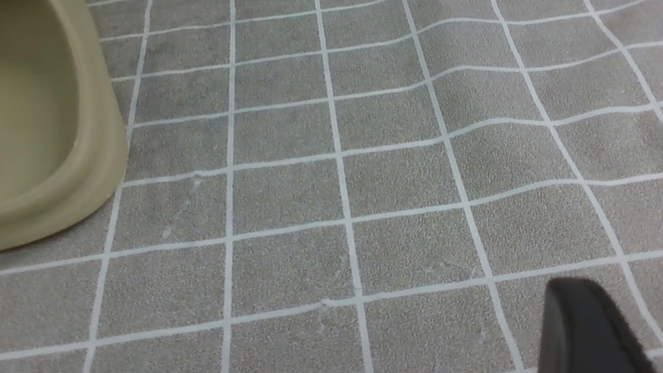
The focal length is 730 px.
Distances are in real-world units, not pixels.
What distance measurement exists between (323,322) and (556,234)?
10.0 cm

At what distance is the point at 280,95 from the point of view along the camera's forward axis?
1.240 ft

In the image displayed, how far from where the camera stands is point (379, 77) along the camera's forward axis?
0.380 metres

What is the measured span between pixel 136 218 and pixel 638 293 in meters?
0.208

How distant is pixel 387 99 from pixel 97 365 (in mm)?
182

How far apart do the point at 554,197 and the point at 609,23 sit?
0.141m

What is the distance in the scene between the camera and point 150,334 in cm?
28.0

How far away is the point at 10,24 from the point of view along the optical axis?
14.97 inches

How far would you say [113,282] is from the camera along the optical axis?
0.303 m

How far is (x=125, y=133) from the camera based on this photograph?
0.356 metres

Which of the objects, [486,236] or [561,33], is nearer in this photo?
[486,236]

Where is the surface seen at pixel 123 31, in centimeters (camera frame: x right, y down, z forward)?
(-12.2, -9.1, 43.4)

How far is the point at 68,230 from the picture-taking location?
0.323m

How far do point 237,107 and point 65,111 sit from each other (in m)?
0.081

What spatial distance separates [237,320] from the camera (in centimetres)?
27.9

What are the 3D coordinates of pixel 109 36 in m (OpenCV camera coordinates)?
(-0.129, -0.088, 0.432)

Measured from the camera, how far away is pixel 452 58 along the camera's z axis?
38.3cm

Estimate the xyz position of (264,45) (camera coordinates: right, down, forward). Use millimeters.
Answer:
(-38, -79, 412)

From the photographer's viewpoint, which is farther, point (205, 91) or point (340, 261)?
point (205, 91)

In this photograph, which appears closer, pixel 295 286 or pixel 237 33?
pixel 295 286

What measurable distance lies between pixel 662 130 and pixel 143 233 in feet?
0.772
